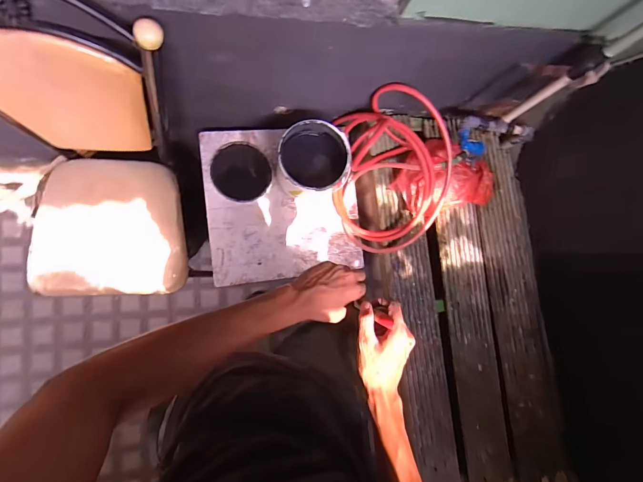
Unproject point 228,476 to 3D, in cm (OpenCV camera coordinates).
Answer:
(-10.7, 27.0, 38.4)

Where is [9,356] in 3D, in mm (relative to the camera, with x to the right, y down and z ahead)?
(-1190, 440, 1272)

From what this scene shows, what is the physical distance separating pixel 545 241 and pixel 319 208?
1.067 m

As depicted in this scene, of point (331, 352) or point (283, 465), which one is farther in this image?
point (331, 352)

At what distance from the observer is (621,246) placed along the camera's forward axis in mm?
1085

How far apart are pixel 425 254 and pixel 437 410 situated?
18.04 inches

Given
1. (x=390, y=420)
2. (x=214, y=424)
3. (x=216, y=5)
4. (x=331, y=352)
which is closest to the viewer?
(x=214, y=424)

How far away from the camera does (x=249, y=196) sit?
99.2cm

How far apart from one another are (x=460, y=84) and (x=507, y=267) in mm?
562

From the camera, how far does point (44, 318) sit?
1.260 m

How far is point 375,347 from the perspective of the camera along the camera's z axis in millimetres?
468

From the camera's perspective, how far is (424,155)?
2.862ft

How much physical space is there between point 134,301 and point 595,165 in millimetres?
1769

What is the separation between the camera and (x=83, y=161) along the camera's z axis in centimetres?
87.9

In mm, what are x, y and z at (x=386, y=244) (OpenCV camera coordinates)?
(187, 9, 959)

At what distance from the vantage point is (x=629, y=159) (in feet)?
3.337

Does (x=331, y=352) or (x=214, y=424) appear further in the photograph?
(x=331, y=352)

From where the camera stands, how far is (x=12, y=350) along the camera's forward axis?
1.279 meters

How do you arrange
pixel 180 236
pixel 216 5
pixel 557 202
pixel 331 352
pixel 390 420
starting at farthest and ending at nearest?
pixel 557 202
pixel 180 236
pixel 331 352
pixel 216 5
pixel 390 420

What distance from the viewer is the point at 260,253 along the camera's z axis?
0.986 m

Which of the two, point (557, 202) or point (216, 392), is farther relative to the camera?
point (557, 202)

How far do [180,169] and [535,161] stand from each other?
4.711 ft

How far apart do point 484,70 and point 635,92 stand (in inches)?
21.18
